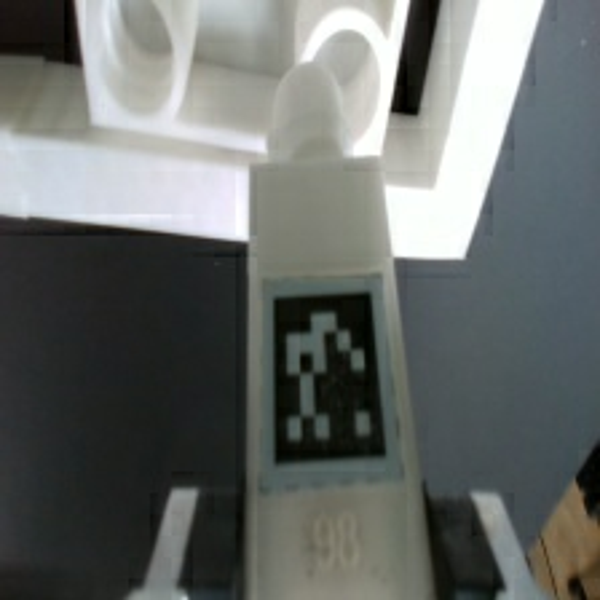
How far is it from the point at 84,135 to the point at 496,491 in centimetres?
28.5

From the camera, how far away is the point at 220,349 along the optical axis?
9.23 inches

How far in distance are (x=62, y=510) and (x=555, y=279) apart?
32.0cm

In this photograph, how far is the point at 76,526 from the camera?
0.998 ft

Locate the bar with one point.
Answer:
(328, 349)

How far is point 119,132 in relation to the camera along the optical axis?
0.151 metres

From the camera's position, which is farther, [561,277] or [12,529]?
[12,529]

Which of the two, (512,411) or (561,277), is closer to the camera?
(561,277)

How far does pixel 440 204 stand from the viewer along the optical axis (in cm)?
16.2

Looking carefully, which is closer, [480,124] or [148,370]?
[480,124]

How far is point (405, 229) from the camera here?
16.6 centimetres

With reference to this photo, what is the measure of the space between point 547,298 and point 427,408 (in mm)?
74

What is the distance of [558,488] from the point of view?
303 millimetres

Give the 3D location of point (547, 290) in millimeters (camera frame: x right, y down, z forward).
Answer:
(128, -1, 224)

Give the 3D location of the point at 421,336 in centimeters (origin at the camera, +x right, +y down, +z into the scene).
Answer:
(6.5, 1.3, 23.5)

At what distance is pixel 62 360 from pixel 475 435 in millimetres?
248

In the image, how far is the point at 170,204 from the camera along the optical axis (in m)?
0.159

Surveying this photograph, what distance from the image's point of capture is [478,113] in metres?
0.146
